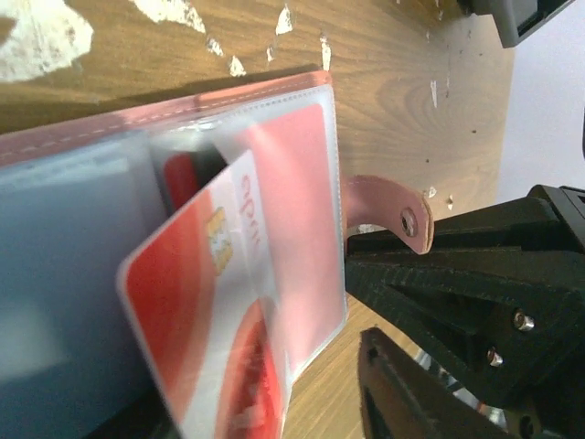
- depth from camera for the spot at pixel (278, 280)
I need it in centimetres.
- about 10.5 cm
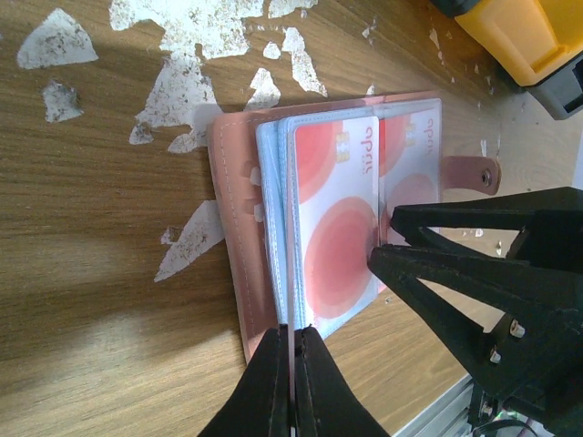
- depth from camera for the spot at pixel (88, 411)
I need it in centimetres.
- about 10.3 cm
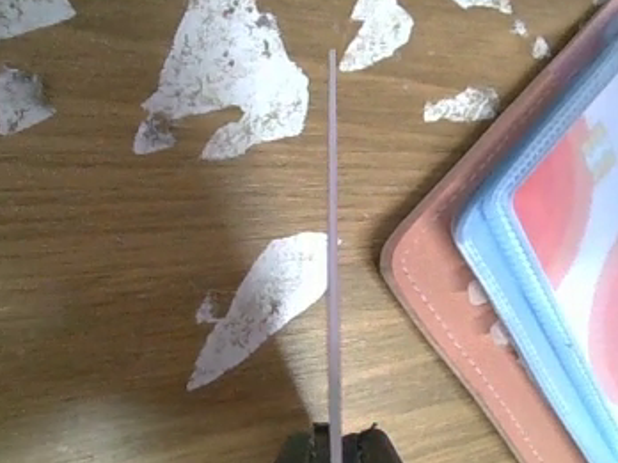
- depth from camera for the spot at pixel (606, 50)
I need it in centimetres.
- about 15.2 cm
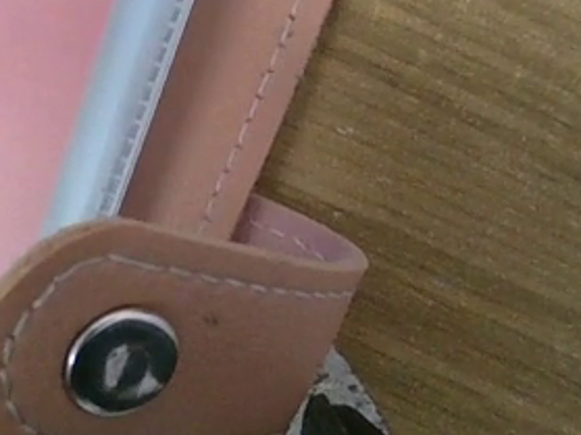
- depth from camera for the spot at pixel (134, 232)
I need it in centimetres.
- about 7.3 cm
